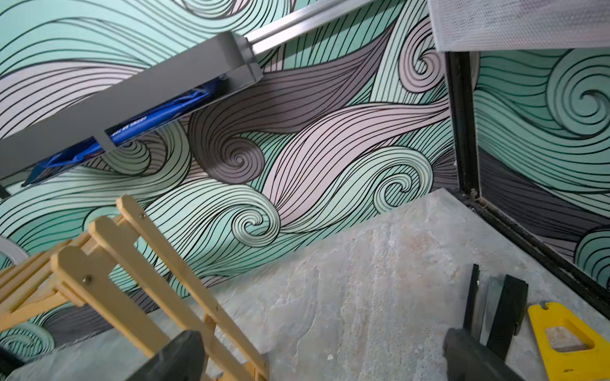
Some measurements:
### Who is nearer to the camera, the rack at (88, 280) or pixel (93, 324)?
rack at (88, 280)

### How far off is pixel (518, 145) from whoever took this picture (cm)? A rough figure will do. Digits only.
39

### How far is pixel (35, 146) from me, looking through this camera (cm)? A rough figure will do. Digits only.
33

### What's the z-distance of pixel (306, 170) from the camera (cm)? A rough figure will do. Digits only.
53

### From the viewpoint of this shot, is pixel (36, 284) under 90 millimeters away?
no

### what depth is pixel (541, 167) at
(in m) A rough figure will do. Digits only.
0.36

